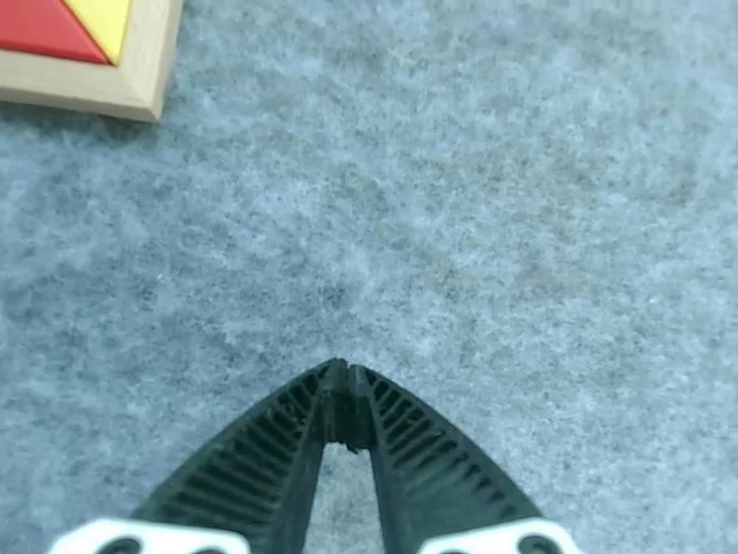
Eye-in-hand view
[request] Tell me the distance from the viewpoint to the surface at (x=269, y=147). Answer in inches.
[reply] It's roughly 5.4 inches from the lens.
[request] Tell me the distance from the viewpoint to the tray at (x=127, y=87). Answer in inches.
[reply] It's roughly 5.0 inches from the lens.
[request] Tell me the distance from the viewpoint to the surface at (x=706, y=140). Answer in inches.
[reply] It's roughly 5.9 inches from the lens.
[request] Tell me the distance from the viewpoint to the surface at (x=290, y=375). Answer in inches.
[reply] It's roughly 5.2 inches from the lens.
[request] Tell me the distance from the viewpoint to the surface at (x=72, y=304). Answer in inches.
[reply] It's roughly 5.1 inches from the lens.
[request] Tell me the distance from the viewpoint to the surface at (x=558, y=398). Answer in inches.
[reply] It's roughly 5.4 inches from the lens.
